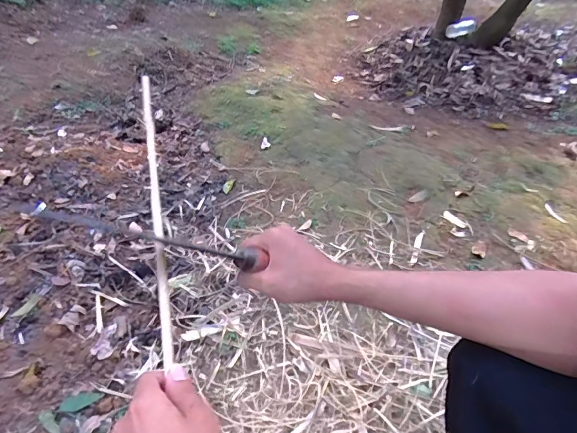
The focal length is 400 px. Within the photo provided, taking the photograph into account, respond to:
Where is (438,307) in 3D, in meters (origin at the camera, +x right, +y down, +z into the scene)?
(0.145, 0.088, 0.385)

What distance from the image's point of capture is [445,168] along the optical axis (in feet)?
4.650

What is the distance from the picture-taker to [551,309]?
13.41 inches

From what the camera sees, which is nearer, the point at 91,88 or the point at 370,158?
the point at 370,158

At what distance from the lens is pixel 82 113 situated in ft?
7.310

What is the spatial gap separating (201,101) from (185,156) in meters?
0.521

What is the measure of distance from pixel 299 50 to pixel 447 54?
1.046m

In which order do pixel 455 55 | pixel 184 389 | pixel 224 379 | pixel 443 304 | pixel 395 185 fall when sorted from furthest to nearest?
pixel 455 55
pixel 395 185
pixel 224 379
pixel 443 304
pixel 184 389

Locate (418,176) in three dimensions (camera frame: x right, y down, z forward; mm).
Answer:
(443, -138, 1358)

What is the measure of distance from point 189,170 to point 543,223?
1254 millimetres

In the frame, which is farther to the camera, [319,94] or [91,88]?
[91,88]

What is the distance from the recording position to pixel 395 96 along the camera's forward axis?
2.066m

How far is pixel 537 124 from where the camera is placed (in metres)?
1.706

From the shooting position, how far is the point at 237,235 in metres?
1.235

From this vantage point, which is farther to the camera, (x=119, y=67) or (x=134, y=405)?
(x=119, y=67)

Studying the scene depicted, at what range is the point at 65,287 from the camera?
3.738 ft

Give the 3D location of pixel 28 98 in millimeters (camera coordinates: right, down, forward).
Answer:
(-1555, -708, 2383)

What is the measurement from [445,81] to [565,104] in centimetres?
53.1

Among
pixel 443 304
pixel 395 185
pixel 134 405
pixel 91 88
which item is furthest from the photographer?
pixel 91 88

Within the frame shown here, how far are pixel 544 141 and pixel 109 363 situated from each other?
1686 mm

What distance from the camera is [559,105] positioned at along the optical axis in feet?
5.863

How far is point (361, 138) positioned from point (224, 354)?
1.023m

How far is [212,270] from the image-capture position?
1.165 m
